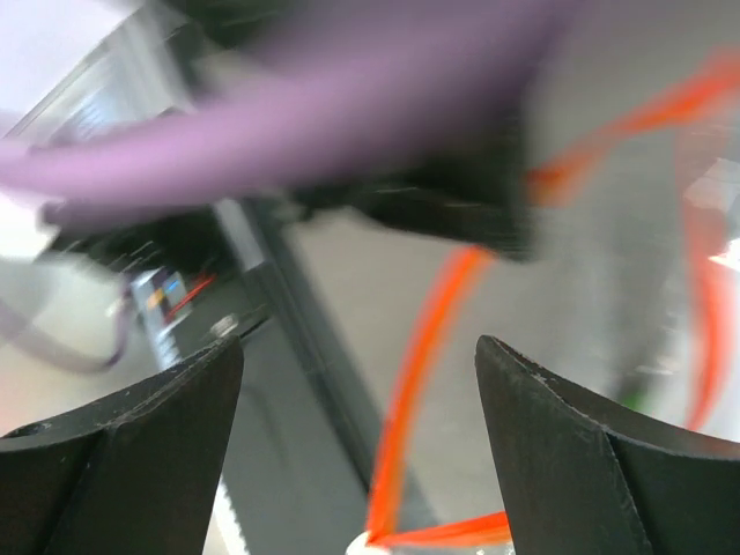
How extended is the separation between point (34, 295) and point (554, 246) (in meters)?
0.547

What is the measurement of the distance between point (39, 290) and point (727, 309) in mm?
631

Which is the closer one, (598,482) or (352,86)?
(598,482)

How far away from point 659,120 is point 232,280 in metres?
0.342

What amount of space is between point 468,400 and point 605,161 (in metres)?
0.186

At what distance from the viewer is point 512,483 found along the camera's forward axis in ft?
0.368

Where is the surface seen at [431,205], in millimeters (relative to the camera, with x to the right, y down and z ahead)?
(21, -26, 155)

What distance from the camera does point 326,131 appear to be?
3.91 inches

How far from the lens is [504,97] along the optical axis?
0.107 meters

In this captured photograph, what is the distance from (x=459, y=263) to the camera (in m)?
0.329

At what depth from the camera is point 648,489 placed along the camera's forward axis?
5.9 centimetres

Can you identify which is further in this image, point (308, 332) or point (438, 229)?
point (308, 332)

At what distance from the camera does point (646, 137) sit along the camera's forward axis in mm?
293

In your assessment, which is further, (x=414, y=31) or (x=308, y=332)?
(x=308, y=332)

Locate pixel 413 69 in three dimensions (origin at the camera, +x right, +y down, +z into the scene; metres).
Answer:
(0.009, -0.041, 0.088)

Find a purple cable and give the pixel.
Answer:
(289, 116)

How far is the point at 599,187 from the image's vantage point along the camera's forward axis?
30.0 cm

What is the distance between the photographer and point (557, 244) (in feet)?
1.000
